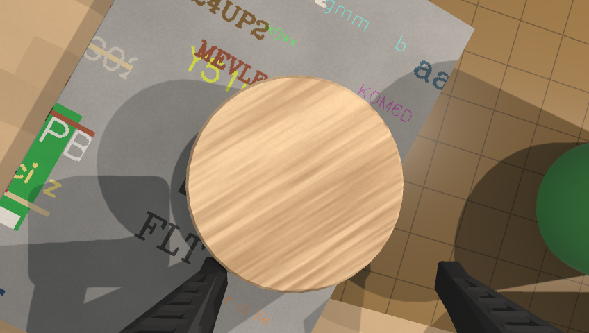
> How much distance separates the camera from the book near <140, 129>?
Relative to the camera, the book near <140, 129> sits at a depth of 5.1 in.
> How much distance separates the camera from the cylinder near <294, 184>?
Relative to the camera, the cylinder near <294, 184> sits at a depth of 3.7 in.
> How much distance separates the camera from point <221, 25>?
Relative to the camera, point <221, 25> sits at a depth of 5.2 in.
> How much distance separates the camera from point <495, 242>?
Relative to the camera, point <495, 242> sits at a depth of 6.1 in.
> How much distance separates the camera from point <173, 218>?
Relative to the camera, point <173, 218> sits at a depth of 5.2 in.
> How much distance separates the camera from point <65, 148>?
Relative to the camera, point <65, 148> sits at a depth of 5.1 in.
